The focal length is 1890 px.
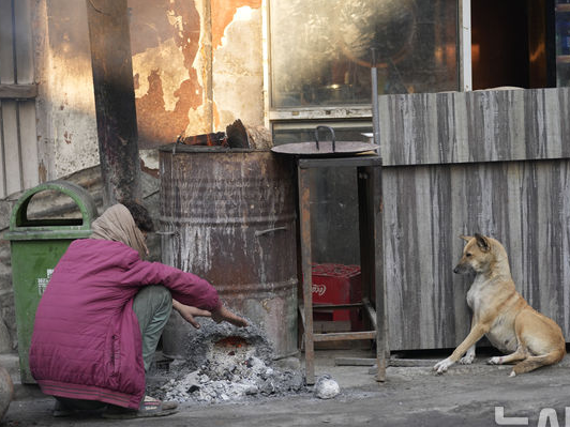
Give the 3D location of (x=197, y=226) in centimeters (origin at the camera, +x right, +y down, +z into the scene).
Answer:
(-60, 9, 1291)

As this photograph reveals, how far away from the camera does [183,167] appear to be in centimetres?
1288

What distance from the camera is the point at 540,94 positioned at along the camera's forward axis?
13063mm

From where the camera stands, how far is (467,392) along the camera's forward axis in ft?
38.9

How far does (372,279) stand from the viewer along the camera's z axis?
14037 mm

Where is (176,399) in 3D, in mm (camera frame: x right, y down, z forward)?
(-691, 1184, 11995)

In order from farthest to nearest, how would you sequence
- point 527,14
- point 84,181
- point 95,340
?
point 527,14 > point 84,181 > point 95,340

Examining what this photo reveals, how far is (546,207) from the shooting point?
1334 centimetres

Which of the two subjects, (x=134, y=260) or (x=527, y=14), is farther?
(x=527, y=14)

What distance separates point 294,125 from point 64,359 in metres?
5.61

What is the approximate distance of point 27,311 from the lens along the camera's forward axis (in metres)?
12.7

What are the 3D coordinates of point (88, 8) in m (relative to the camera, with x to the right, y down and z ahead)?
(-1.39, -1.46, 13.36)

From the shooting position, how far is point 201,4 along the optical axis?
1523cm

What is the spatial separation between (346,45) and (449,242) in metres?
3.15

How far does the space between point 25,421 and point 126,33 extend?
3.39 meters

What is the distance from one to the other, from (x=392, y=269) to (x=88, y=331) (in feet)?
10.6

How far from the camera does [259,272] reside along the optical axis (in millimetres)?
13017

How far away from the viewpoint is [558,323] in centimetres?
1342

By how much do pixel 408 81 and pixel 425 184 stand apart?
294cm

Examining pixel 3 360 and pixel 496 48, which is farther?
pixel 496 48

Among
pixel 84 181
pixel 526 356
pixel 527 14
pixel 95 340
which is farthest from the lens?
pixel 527 14

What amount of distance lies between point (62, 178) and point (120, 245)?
13.5 ft

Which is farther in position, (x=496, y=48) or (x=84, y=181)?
(x=496, y=48)
